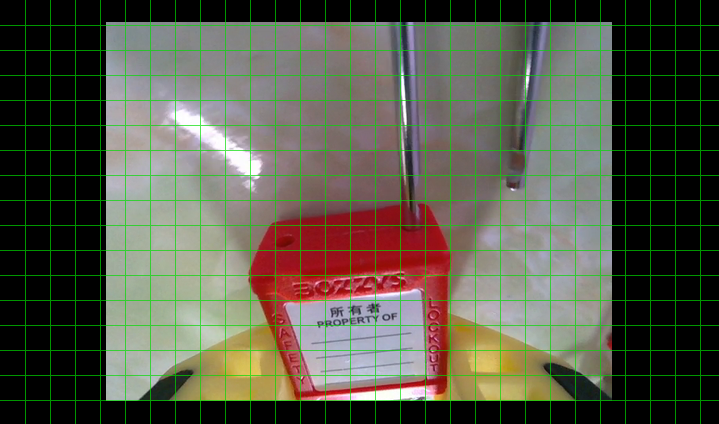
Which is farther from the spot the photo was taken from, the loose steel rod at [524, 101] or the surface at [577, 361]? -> the surface at [577, 361]
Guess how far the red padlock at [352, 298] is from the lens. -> approximately 6.2 centimetres
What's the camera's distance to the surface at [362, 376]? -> approximately 7.4 centimetres
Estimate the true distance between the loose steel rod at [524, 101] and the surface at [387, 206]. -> approximately 3.6 centimetres
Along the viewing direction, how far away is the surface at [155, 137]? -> approximately 6.5 centimetres
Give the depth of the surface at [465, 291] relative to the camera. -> approximately 8.8 centimetres
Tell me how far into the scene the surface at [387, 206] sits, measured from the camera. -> approximately 7.4 centimetres
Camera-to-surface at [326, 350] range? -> approximately 7.0 centimetres
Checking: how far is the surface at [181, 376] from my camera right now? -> approximately 6.2 centimetres
